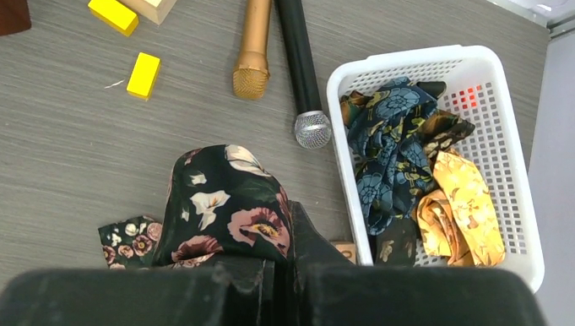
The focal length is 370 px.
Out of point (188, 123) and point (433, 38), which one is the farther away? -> Point (433, 38).
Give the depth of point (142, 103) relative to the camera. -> 46.9 centimetres.
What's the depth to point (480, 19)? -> 62.8 centimetres.
